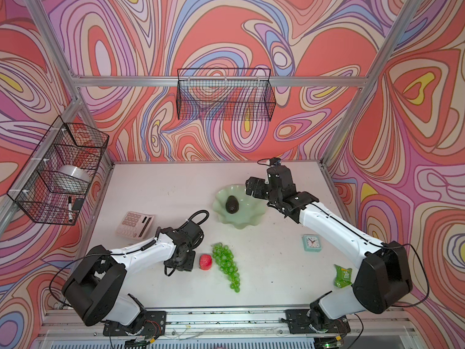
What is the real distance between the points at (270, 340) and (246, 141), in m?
0.862
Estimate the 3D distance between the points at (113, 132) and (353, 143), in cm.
116.1
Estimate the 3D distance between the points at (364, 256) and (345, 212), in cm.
74.0
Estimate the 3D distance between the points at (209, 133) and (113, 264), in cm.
82.6
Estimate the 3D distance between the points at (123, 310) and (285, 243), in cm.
65.7
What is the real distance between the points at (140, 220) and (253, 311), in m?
0.565
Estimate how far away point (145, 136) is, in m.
1.150
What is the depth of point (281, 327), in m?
0.746
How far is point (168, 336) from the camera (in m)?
0.726
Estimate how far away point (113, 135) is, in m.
1.134
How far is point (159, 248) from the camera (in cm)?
56.3
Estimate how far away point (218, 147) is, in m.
1.217
